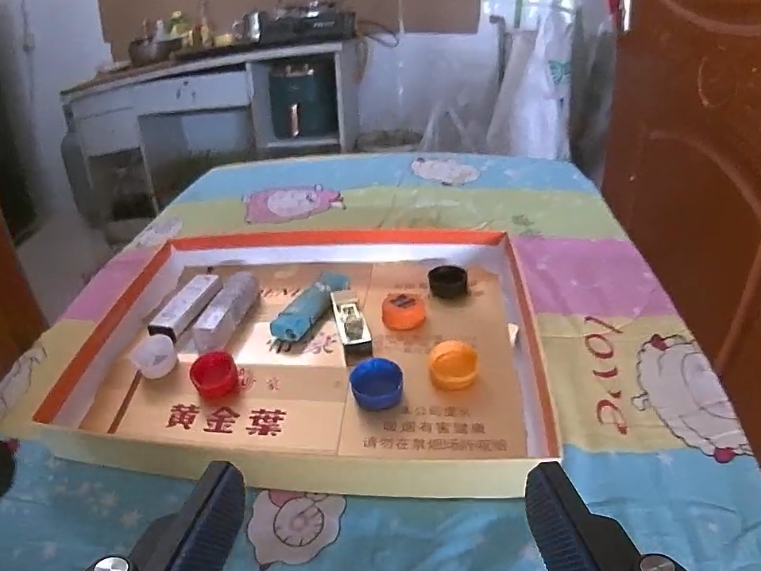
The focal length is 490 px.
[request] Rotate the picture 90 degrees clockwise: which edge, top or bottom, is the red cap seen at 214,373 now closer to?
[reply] top
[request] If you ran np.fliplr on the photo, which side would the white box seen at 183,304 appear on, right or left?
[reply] right
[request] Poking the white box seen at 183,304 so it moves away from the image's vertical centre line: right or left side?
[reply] right
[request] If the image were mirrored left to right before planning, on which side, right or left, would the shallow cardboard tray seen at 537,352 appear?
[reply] left
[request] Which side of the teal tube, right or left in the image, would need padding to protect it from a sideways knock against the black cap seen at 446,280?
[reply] right
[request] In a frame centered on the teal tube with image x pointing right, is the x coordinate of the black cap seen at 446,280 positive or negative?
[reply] positive
